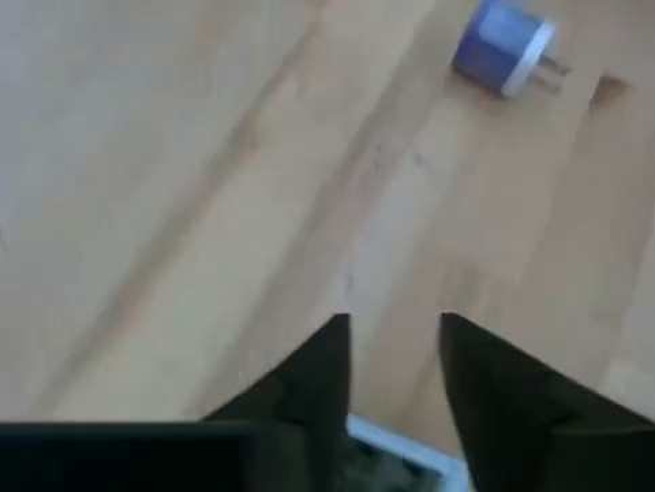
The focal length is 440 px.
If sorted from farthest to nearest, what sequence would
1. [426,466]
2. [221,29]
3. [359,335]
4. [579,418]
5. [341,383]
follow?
[221,29], [359,335], [426,466], [341,383], [579,418]

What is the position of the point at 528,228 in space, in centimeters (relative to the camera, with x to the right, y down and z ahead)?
(8.8, -0.7, 18.9)

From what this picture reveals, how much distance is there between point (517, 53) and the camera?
0.607 feet

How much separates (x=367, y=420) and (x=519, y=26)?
0.570 feet

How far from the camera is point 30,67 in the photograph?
20.1 cm

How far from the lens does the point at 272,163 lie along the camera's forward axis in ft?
0.631

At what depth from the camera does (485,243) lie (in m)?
0.186

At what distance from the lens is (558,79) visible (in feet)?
0.705

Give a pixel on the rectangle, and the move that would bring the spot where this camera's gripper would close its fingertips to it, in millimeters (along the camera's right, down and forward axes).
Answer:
(382,458), offset (3, 51, 38)

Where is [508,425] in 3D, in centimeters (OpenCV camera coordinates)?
(2.8, 2.8, 6.7)

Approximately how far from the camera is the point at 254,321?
0.560ft

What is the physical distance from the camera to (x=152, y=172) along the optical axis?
0.618 feet

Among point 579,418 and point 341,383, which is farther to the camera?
point 341,383

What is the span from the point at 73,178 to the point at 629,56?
27.4cm

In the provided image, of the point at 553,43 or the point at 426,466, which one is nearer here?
the point at 426,466

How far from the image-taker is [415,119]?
0.666 feet

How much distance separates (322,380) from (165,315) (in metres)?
0.117
